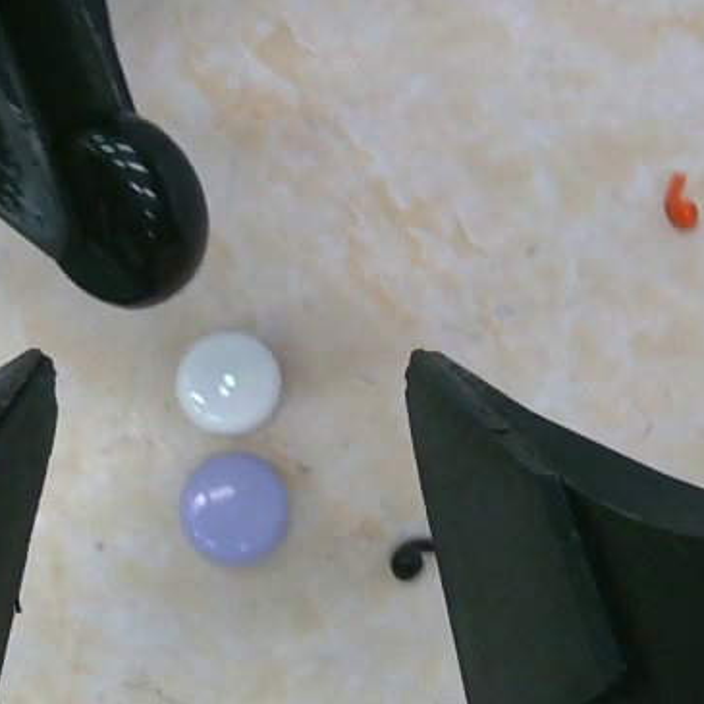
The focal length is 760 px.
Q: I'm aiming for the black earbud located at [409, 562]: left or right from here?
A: Confirmed: right.
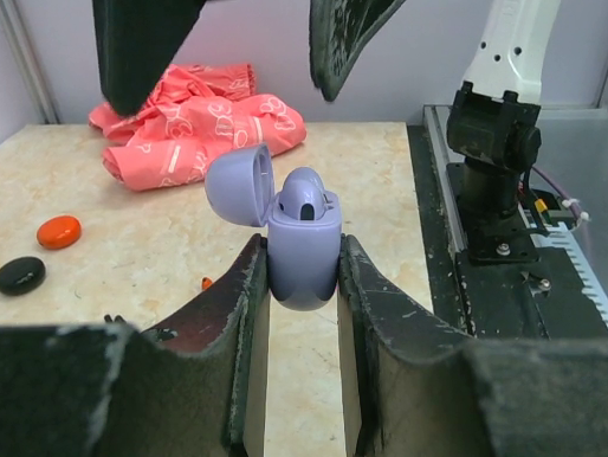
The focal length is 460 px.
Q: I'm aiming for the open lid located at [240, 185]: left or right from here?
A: Confirmed: left.
